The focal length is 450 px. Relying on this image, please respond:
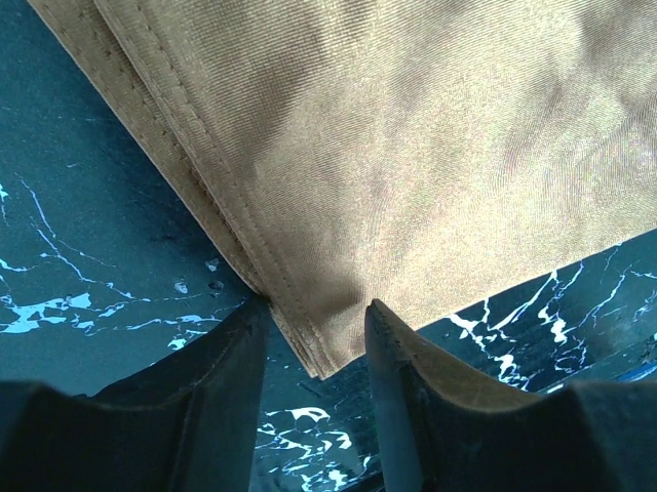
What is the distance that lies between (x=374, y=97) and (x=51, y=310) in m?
0.105

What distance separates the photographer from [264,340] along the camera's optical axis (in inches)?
5.29

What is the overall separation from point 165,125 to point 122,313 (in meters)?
0.064

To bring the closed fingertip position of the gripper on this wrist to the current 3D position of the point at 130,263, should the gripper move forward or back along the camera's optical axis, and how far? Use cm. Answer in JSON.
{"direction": "back", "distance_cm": 2.9}

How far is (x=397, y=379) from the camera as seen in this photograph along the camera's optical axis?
0.272 ft

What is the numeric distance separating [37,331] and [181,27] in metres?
0.098

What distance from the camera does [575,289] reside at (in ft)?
0.707

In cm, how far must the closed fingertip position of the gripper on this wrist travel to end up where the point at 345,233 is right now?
3.0

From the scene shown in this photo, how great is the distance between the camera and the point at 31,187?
3.81 inches

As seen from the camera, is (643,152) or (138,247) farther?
(643,152)

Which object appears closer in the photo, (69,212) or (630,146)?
(69,212)

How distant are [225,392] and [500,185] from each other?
10.7 cm

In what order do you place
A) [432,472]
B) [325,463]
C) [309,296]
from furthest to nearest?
1. [325,463]
2. [309,296]
3. [432,472]

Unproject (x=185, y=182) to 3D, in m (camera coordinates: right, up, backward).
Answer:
(-0.035, 0.015, -0.107)

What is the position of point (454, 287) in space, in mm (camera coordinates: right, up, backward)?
(49, -16, -172)

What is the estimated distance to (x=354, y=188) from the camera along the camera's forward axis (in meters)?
0.122

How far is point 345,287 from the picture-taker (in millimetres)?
150

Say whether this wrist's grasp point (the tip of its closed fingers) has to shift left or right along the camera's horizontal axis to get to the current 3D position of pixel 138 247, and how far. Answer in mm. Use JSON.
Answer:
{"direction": "left", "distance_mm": 46}

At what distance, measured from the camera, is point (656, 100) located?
0.139 metres

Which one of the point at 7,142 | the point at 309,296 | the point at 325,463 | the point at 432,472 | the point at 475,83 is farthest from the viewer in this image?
the point at 325,463

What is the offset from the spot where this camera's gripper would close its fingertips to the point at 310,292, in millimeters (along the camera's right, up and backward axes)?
(-1, 4, 2)

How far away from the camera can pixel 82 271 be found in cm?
11.7

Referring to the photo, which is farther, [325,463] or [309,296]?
[325,463]

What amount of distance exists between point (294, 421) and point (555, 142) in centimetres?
17.0

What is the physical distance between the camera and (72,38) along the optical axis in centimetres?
7.9

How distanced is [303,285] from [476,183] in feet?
0.208

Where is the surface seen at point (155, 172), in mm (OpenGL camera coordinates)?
(-41, 17, -104)
